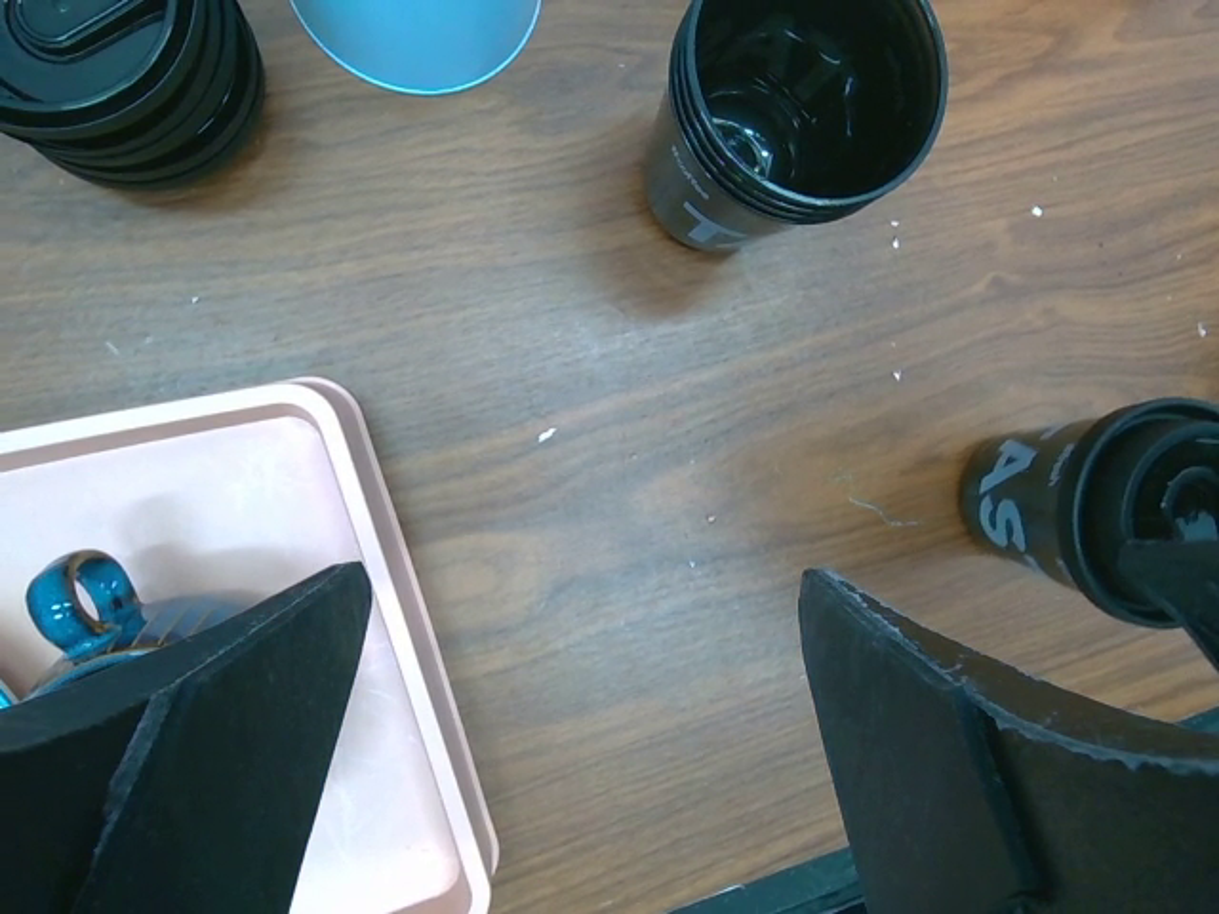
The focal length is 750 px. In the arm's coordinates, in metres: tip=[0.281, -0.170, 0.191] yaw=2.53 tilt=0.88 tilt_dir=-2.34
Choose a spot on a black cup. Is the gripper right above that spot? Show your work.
Black cup: pixel (1056, 499)
Spot straight below the gripper: (518, 527)
Offset right in the image ≈ 0.201 m
Offset up in the image ≈ 0.014 m
Image right, in the arm's axes = (cos(yaw), sin(yaw)) = (cos(2.53), sin(2.53)) = (-0.819, 0.574)
Image up, in the arm's axes = (-sin(yaw), cos(yaw)) = (-0.574, -0.819)
Move = offset right × image right + offset up × image up = 0.201 × (-0.819, 0.574) + 0.014 × (-0.574, -0.819) = (-0.173, 0.104) m
Target = tip + move = (0.281, -0.170) + (-0.173, 0.104) = (0.108, -0.066) m
Distance to move = √((-0.173)² + 0.104²) = 0.202 m
Lined up (within 0.02 m)? 0.202 ≥ 0.02, so no
